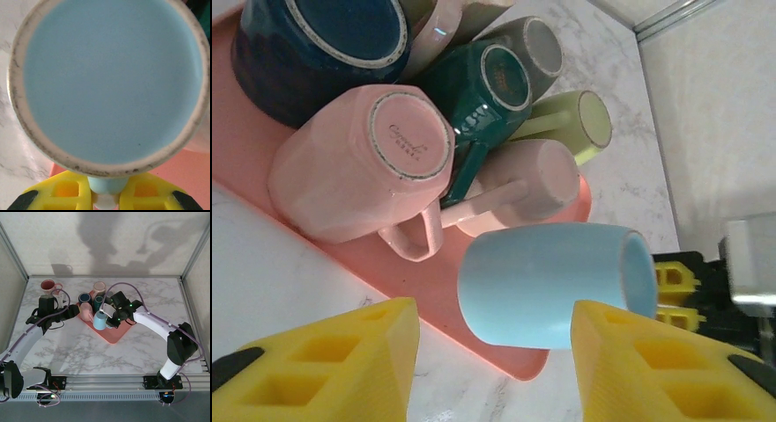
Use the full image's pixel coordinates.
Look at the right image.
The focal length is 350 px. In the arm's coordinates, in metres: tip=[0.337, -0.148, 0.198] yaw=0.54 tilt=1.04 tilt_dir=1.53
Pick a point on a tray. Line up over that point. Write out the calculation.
Tray: at (401, 283)
Where the gripper would land: (305, 309)
Error right in the image ≈ 0.068 m
Error up in the image ≈ 0.021 m
Image right, in the arm's axes = (cos(yaw), sin(yaw)) = (cos(0.54), sin(0.54)) = (0.858, 0.514)
Image up, in the arm's axes = (-sin(yaw), cos(yaw)) = (-0.514, 0.858)
Move = error right × image right + error up × image up = 0.068 × (0.858, 0.514) + 0.021 × (-0.514, 0.858) = (0.048, 0.053) m
Goal = tip + move = (0.337, -0.148) + (0.048, 0.053) = (0.385, -0.095) m
Distance to move = √(0.048² + 0.053²) = 0.072 m
Lined up to begin with (within 0.02 m)? 0.072 ≥ 0.02, so no
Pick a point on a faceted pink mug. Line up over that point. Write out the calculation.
Faceted pink mug: at (362, 167)
Where the gripper would land: (305, 309)
Error right in the image ≈ -0.014 m (measured parallel to the ground, though from here the point appears right of the landing spot)
Error up in the image ≈ 0.064 m
Image right, in the arm's axes = (cos(yaw), sin(yaw)) = (cos(0.54), sin(0.54)) = (0.858, 0.514)
Image up, in the arm's axes = (-sin(yaw), cos(yaw)) = (-0.514, 0.858)
Move = error right × image right + error up × image up = -0.014 × (0.858, 0.514) + 0.064 × (-0.514, 0.858) = (-0.045, 0.048) m
Goal = tip + move = (0.337, -0.148) + (-0.045, 0.048) = (0.292, -0.100) m
Distance to move = √((-0.045)² + 0.048²) = 0.066 m
Lined up to begin with (within 0.02 m)? 0.066 ≥ 0.02, so no
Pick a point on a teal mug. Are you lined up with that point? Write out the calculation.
Teal mug: at (476, 89)
Where the gripper would land: (305, 309)
Error right in the image ≈ 0.050 m
Error up in the image ≈ 0.136 m
Image right, in the arm's axes = (cos(yaw), sin(yaw)) = (cos(0.54), sin(0.54)) = (0.858, 0.514)
Image up, in the arm's axes = (-sin(yaw), cos(yaw)) = (-0.514, 0.858)
Move = error right × image right + error up × image up = 0.050 × (0.858, 0.514) + 0.136 × (-0.514, 0.858) = (-0.027, 0.142) m
Goal = tip + move = (0.337, -0.148) + (-0.027, 0.142) = (0.310, -0.006) m
Distance to move = √((-0.027)² + 0.142²) = 0.145 m
Lined up (within 0.02 m)? 0.145 ≥ 0.02, so no
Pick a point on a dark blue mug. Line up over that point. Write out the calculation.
Dark blue mug: at (318, 44)
Where the gripper would land: (305, 309)
Error right in the image ≈ -0.037 m (measured parallel to the ground, though from here the point appears right of the landing spot)
Error up in the image ≈ 0.132 m
Image right, in the arm's axes = (cos(yaw), sin(yaw)) = (cos(0.54), sin(0.54)) = (0.858, 0.514)
Image up, in the arm's axes = (-sin(yaw), cos(yaw)) = (-0.514, 0.858)
Move = error right × image right + error up × image up = -0.037 × (0.858, 0.514) + 0.132 × (-0.514, 0.858) = (-0.100, 0.094) m
Goal = tip + move = (0.337, -0.148) + (-0.100, 0.094) = (0.237, -0.054) m
Distance to move = √((-0.100)² + 0.094²) = 0.137 m
Lined up to begin with (within 0.02 m)? 0.137 ≥ 0.02, so no
